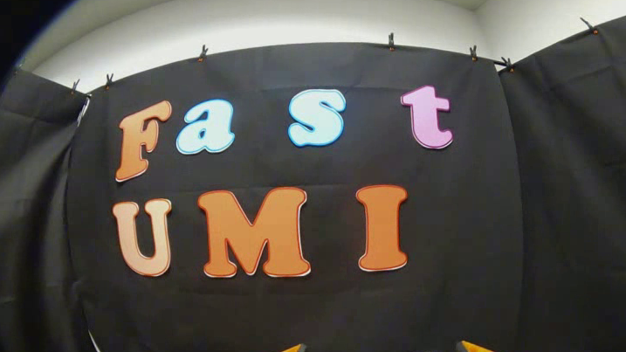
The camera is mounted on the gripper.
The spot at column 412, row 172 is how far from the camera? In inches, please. Approximately 37 inches.
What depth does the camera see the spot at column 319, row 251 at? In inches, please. 34 inches, roughly.
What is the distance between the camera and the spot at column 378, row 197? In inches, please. It's roughly 36 inches from the lens.
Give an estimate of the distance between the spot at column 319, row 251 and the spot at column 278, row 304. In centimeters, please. My estimate is 25 centimeters.
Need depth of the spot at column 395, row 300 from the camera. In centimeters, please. That's 82 centimeters.
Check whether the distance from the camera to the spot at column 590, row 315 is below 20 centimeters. no
